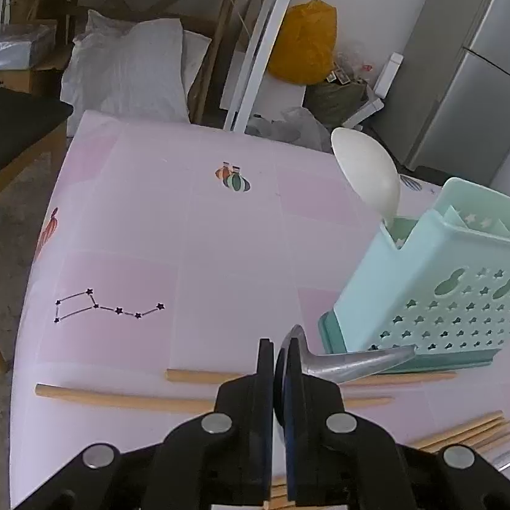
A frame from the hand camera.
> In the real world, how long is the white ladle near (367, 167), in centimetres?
5.9 cm
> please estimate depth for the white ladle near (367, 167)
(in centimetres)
20.4 cm
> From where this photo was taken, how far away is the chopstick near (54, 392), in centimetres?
18.4 cm
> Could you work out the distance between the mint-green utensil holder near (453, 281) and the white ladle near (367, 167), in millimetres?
83 mm
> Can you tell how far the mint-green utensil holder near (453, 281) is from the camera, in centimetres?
20.6 cm
